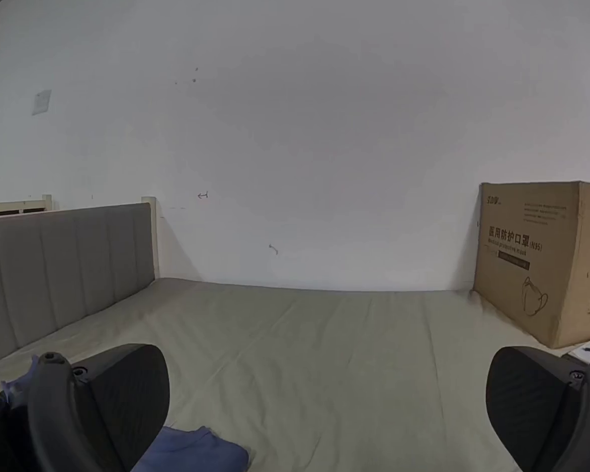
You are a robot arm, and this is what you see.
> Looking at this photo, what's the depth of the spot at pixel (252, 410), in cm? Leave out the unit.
49.8
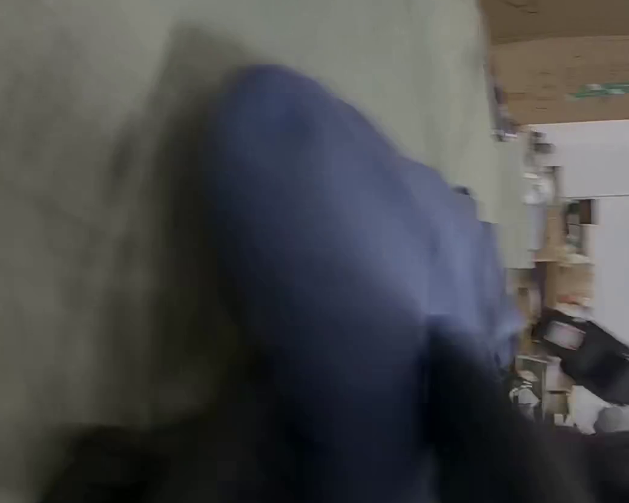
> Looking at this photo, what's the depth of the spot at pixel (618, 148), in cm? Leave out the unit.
204.1
